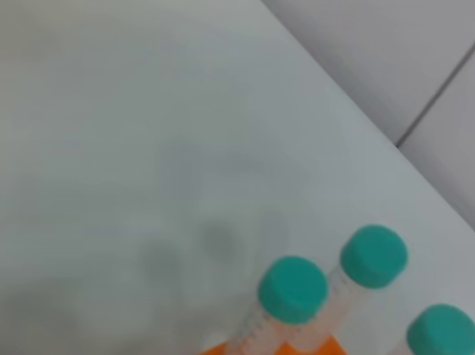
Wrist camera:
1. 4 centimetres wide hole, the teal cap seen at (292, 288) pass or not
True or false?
True.
